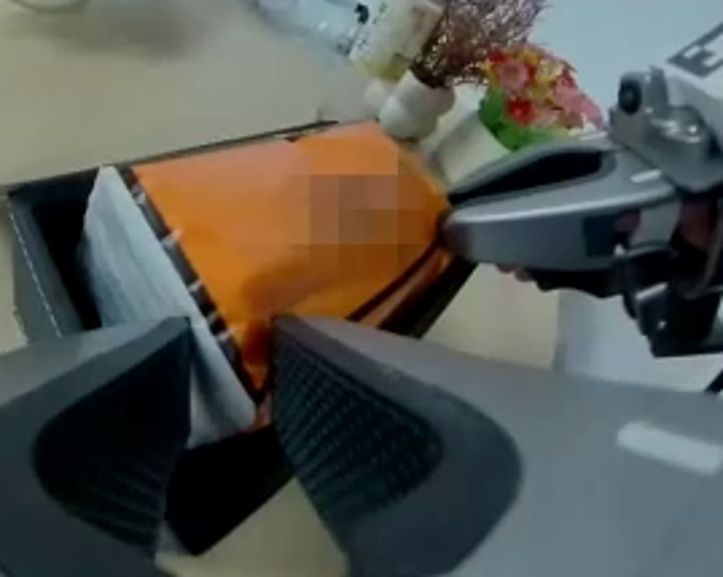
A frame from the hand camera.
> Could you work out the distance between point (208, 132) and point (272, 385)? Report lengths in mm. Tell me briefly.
Around 279 mm, point to point.
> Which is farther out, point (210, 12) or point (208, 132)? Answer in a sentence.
I'd go with point (210, 12).
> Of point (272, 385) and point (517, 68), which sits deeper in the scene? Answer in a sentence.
Point (517, 68) is deeper.
